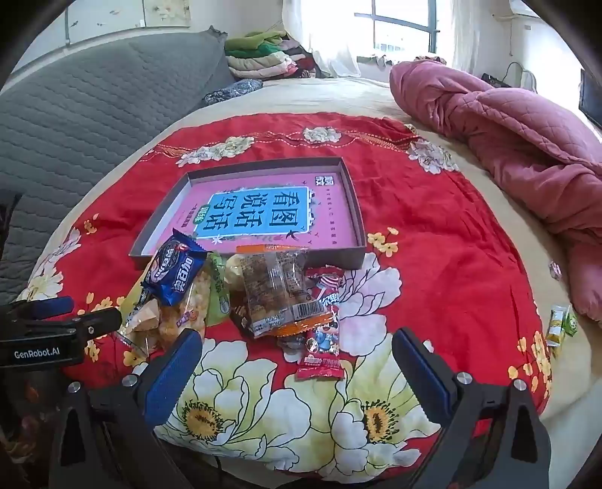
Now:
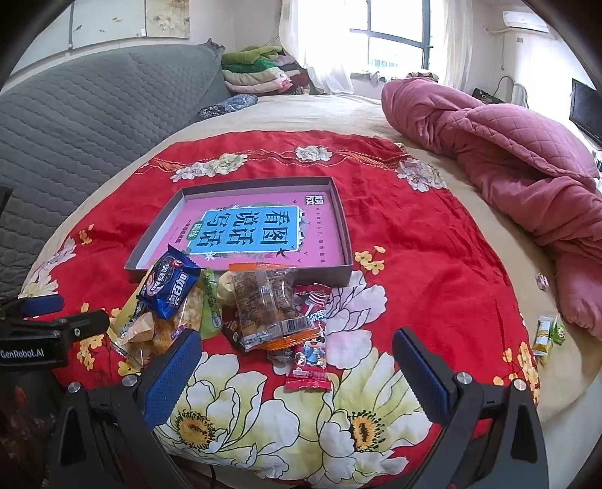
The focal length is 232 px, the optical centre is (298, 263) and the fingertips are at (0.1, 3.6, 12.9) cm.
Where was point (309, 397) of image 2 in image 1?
[321, 386]
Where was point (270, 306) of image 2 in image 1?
[281, 290]
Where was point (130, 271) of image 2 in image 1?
[135, 258]
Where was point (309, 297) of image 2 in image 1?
[321, 280]
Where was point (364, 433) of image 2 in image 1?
[377, 424]
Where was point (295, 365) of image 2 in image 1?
[307, 352]
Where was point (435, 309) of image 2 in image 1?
[450, 295]
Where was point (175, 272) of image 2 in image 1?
[180, 257]
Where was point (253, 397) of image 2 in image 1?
[262, 386]
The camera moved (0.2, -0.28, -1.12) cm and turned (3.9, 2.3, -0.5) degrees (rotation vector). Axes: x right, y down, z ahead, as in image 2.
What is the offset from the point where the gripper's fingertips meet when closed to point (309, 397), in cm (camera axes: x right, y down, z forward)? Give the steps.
Match in image 1: (321, 386)
Lens distortion: too large to triangulate
Depth ≈ 17.2 cm
Right of the camera ≈ 1.0 cm
Down from the camera ≈ 11.3 cm
From the fingertips = (right, down, depth) - fingertips = (1.0, 11.3, 17.2) - (0.1, 3.6, 12.9) = (0.9, 7.7, 4.3) cm
Between the fingers? no
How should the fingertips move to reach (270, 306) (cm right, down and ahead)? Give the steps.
Match in image 1: (281, 290)
Lens distortion: small
Without the rotation = (281, 290) rotated by (-3.9, -2.3, 0.5) degrees = (271, 306)
Parallax in x = 271 - 270 = 1 px, too small to triangulate
Depth ≈ 19.4 cm
Right of the camera = (x - centre x) × depth / focal length = (270 - 298) × 19.4 / 232 = -2.3 cm
Down from the camera = (y - centre y) × depth / focal length = (306 - 263) × 19.4 / 232 = 3.6 cm
From the fingertips = (right, down, depth) - fingertips = (-2.3, 3.6, 19.4) - (0.1, 3.6, 12.9) = (-2.4, 0.0, 6.5) cm
Between the fingers? no
